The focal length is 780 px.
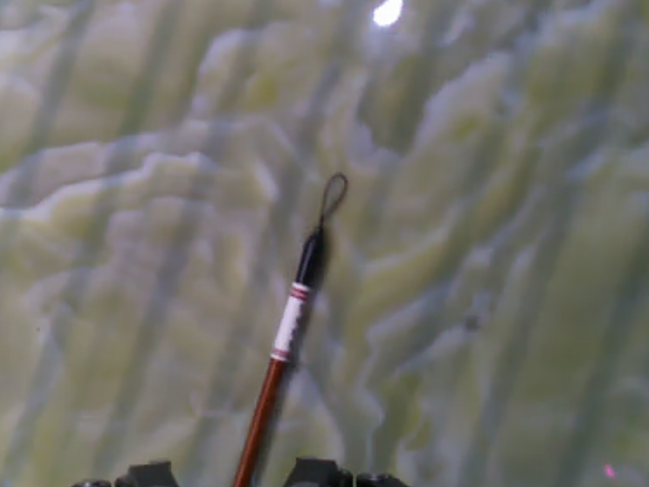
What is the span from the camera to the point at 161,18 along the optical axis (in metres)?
0.362

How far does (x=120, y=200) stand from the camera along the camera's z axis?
358 millimetres

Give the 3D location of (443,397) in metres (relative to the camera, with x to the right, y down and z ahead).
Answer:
(0.054, 0.070, 0.362)

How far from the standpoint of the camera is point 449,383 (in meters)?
0.362

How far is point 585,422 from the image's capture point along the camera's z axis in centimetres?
36.5

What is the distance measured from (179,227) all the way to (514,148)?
158mm

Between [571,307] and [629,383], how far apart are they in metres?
0.042

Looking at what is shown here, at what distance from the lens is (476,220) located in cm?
36.5

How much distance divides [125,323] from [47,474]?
3.10 inches

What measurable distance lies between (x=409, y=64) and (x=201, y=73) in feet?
0.314

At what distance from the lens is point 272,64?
36.3 centimetres

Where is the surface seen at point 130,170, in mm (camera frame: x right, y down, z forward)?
(-90, -34, 358)

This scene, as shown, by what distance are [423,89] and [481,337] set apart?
11.6 centimetres

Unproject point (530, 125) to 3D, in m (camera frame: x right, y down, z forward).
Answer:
(0.093, -0.053, 0.368)

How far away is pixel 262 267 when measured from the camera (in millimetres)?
360

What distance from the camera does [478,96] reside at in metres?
0.367

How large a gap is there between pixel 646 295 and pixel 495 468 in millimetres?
103

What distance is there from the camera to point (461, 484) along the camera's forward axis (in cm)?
36.1
